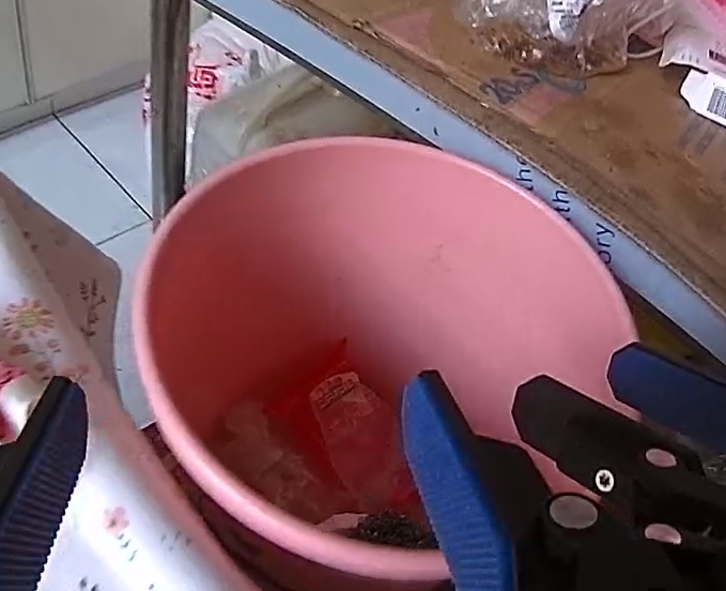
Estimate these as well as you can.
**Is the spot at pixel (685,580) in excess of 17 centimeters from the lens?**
no

